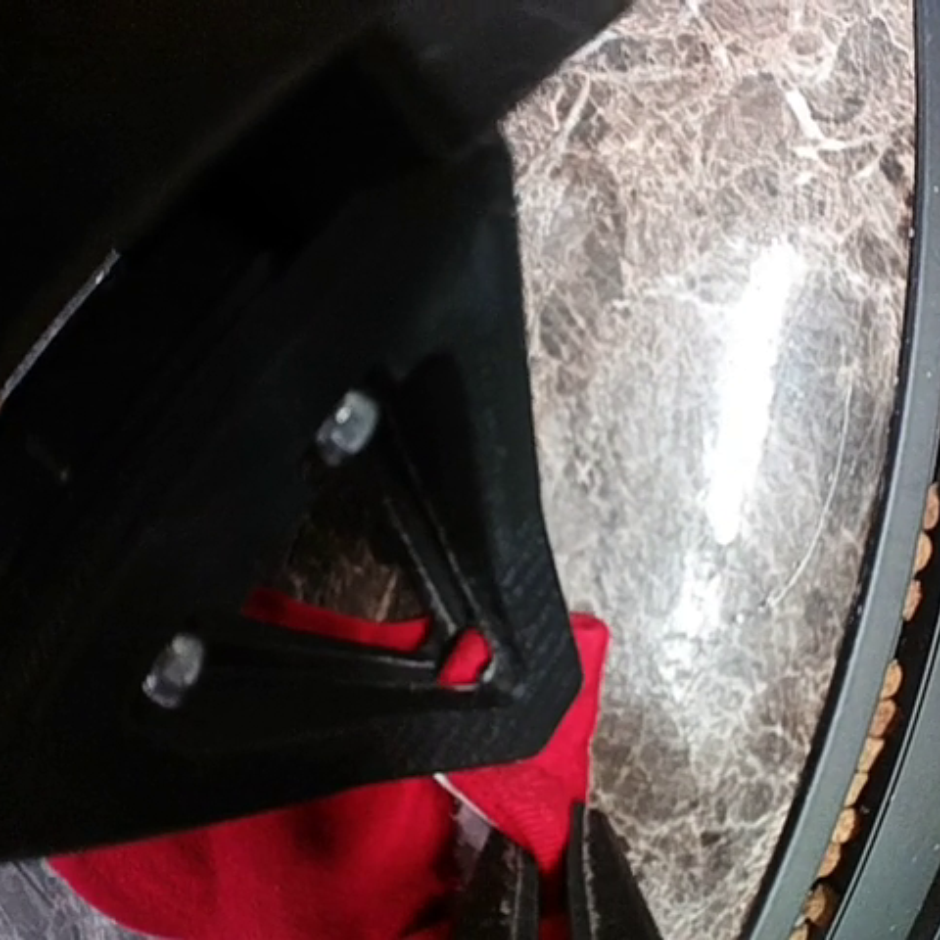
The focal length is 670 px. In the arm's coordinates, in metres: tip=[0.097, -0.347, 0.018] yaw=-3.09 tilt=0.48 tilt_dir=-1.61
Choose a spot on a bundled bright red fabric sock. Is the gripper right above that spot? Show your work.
Bundled bright red fabric sock: at (351, 866)
Going straight down, the gripper lands at: (548, 788)
Offset right in the image: about -0.032 m
Offset up in the image: about -0.010 m
Image right, in the arm's axes = (cos(yaw), sin(yaw)) = (cos(-3.09), sin(-3.09)) = (-0.999, -0.052)
Image up, in the arm's axes = (-sin(yaw), cos(yaw)) = (0.052, -0.999)
Move = offset right * image right + offset up * image up = -0.032 * (-0.999, -0.052) + (-0.010) * (0.052, -0.999) = (0.031, 0.012) m
Goal = tip + move = (0.097, -0.347) + (0.031, 0.012) = (0.128, -0.335) m
Length of the move = sqrt(0.031^2 + 0.012^2) = 0.033 m
Lined up (within 0.02 m)? 0.033 >= 0.02, so no
